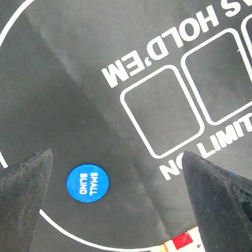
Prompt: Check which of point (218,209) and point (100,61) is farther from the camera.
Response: When point (218,209) and point (100,61) are compared by camera distance, the farther is point (100,61).

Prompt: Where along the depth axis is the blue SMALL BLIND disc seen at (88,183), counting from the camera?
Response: Seen from the camera, the blue SMALL BLIND disc seen at (88,183) lies at a depth of 10.4in.

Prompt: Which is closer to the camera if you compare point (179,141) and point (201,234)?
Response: From the camera's viewpoint, the closer of point (179,141) and point (201,234) is point (201,234).

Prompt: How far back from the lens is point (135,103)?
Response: The estimated depth of point (135,103) from the camera is 10.0in.

